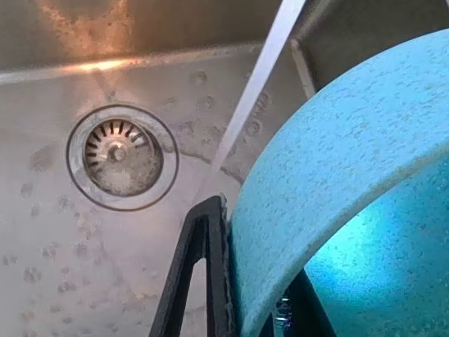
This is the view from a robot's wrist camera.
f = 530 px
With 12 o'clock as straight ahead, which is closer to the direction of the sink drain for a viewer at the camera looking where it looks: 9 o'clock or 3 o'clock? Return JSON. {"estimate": "9 o'clock"}
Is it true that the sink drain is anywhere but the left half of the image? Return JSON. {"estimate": "no"}
